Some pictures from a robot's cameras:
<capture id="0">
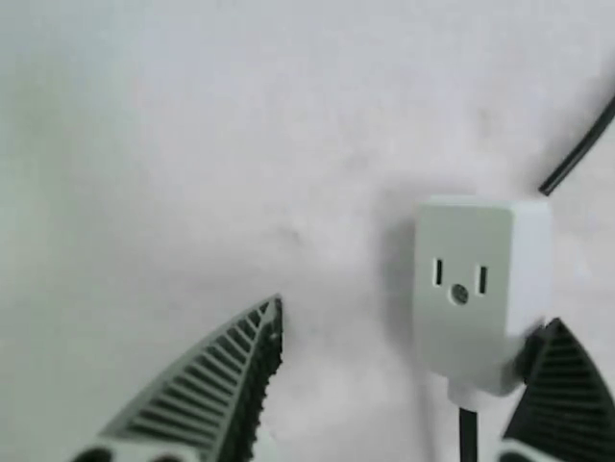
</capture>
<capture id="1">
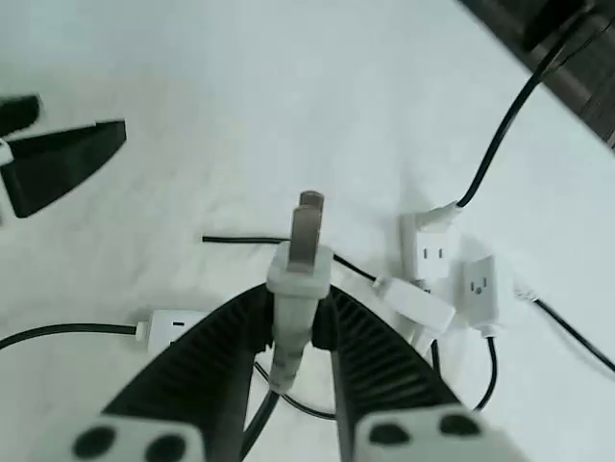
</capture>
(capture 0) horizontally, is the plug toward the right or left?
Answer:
right
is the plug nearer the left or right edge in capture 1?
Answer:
right
